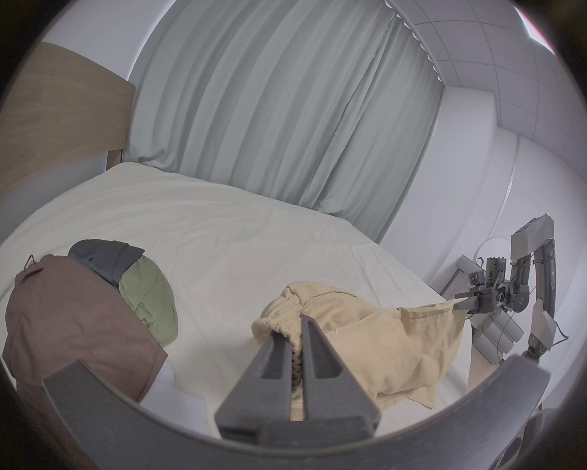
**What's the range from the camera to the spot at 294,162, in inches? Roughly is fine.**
Approximately 46 in

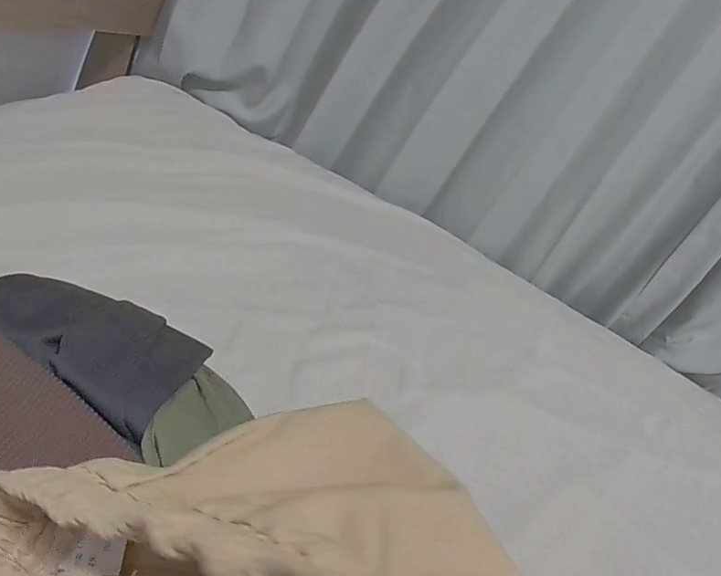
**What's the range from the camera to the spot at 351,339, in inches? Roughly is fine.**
Approximately 19 in

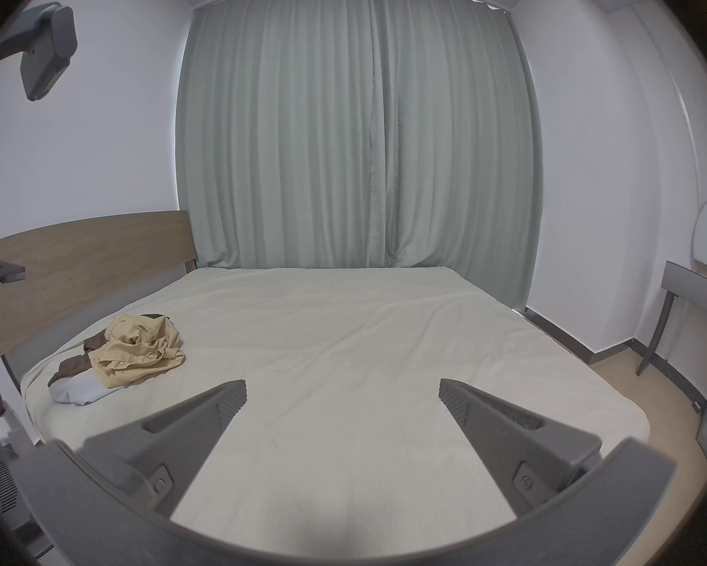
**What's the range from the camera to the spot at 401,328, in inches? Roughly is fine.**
Approximately 27 in

